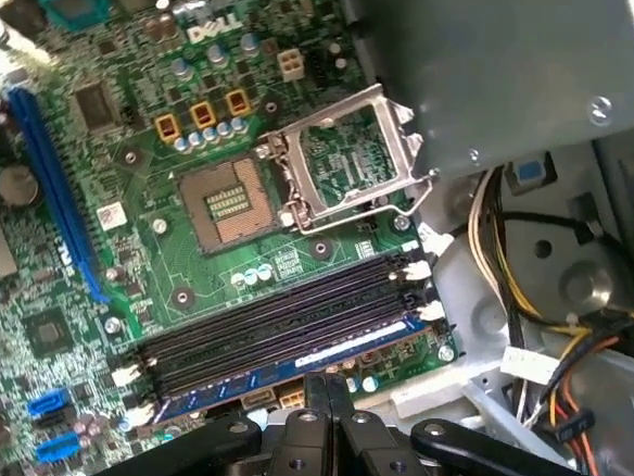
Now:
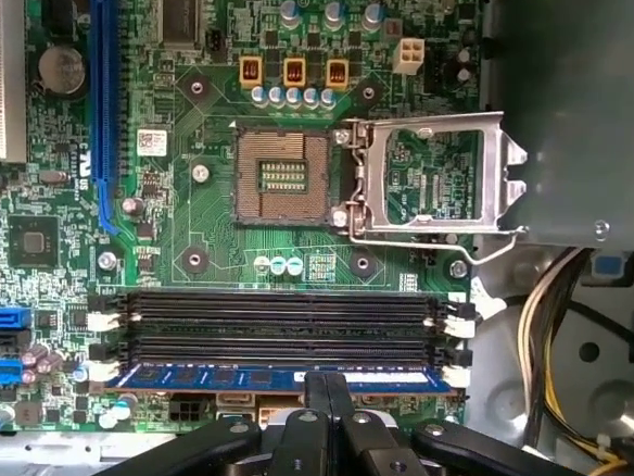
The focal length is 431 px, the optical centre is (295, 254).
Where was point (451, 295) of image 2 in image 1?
[404, 246]
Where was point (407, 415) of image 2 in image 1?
[407, 359]
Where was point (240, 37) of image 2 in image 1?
[150, 102]
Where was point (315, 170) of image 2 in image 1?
[251, 186]
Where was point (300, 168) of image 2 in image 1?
[239, 191]
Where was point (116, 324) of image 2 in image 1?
[137, 373]
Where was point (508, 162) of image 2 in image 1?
[400, 122]
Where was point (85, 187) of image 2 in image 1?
[72, 272]
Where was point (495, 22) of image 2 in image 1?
[355, 5]
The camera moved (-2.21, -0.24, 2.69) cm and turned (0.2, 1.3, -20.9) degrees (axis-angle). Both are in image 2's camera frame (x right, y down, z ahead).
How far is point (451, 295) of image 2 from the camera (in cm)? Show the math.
Match in image 1: (404, 246)
Lens distortion: small
Without the rotation = (404, 246) rotated by (-0.2, -1.3, 20.9) degrees = (389, 285)
Parallax in x = 389 − 451 = -62 px
Pixels from centre = 389 − 295 = 94 px
Depth = (focal length × move right − pixels from centre × move ahead) / parallax = (431 × (-2.21) − 94 × 2.69) / (-62) = (-952.51 − 252.86) / (-62) = -1205.37 / (-62) = 19.4 cm
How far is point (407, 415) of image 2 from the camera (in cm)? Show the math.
Match in image 1: (407, 359)
Lens distortion: small
Without the rotation = (407, 359) rotated by (-0.2, -1.3, 20.9) degrees = (352, 391)
Parallax in x = 352 − 407 = -55 px
Pixels from centre = 352 − 295 = 57 px
Depth = (focal length × move right − pixels from centre × move ahead) / parallax = (431 × (-2.21) − 57 × 2.69) / (-55) = (-952.51 − 153.33) / (-55) = -1105.84 / (-55) = 20.1 cm
